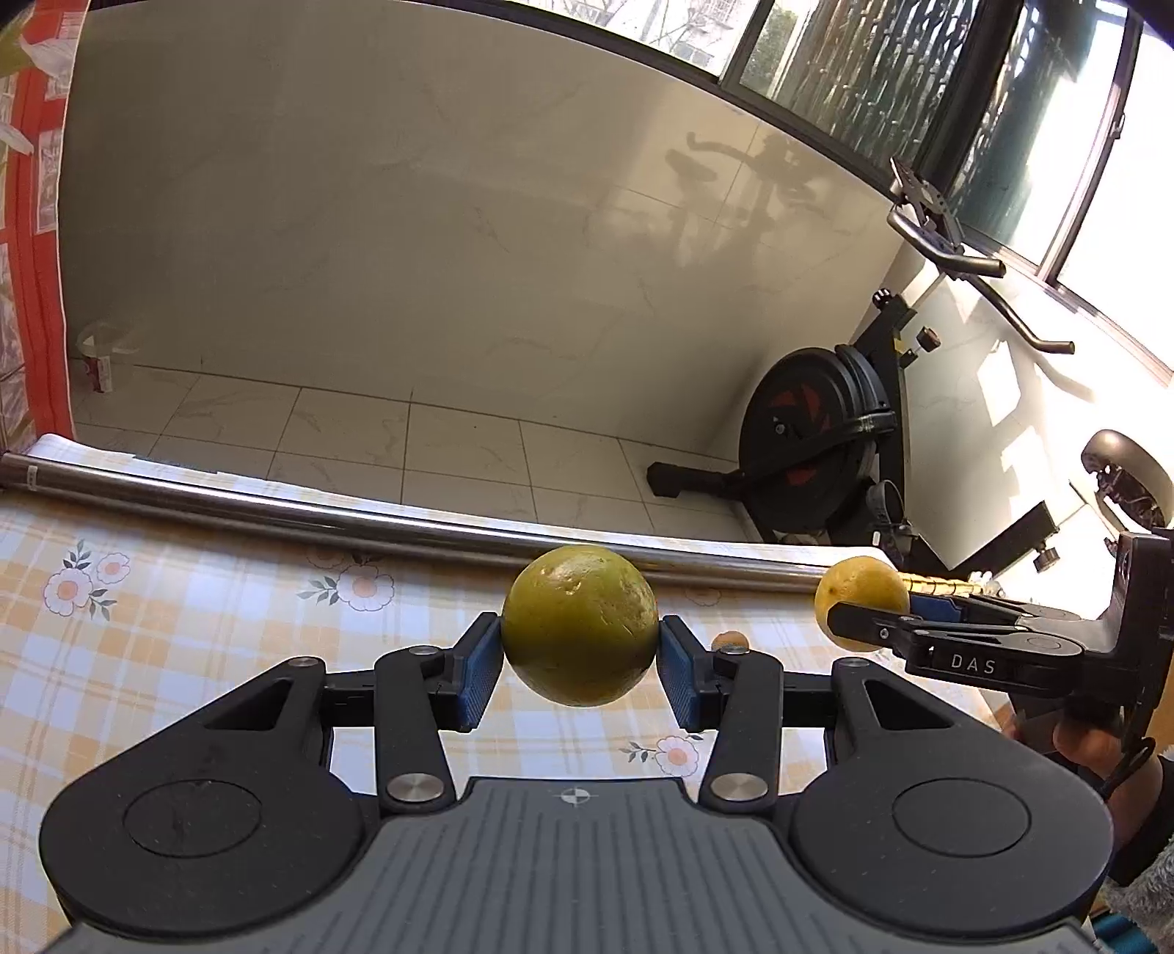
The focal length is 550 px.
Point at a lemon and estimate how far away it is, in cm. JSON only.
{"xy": [580, 627], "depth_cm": 11.7}
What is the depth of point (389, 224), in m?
1.029
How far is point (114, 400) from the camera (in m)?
0.934
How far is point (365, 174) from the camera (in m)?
0.949
